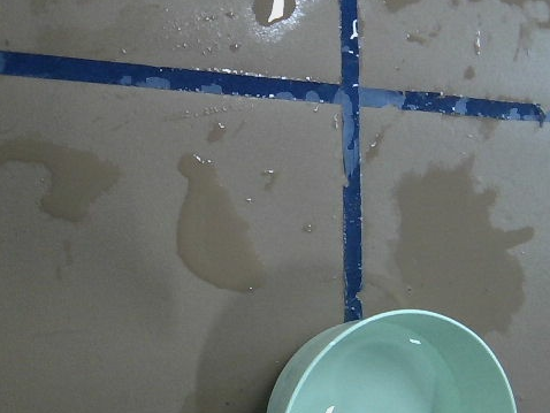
| camera-to-spot at pixel (47, 200) distance | 22 cm |
| camera-to-spot at pixel (9, 22) distance | 22 cm |
| camera-to-spot at pixel (201, 55) distance | 25 cm |
| camera-to-spot at pixel (282, 349) distance | 25 cm |
| camera-to-spot at pixel (312, 384) distance | 25 cm |
